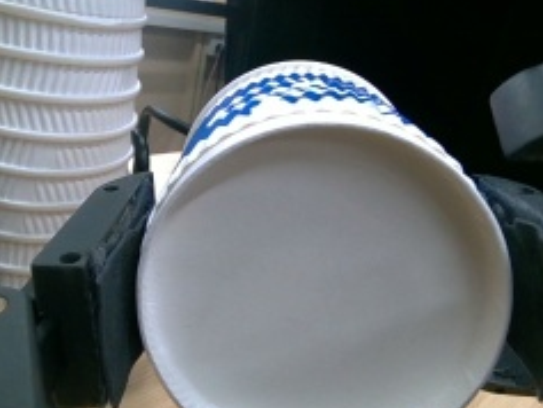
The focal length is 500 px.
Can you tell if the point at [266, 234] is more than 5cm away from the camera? yes
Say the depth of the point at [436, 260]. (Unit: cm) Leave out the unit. 8.0
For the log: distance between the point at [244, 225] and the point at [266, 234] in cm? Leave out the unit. 0.4
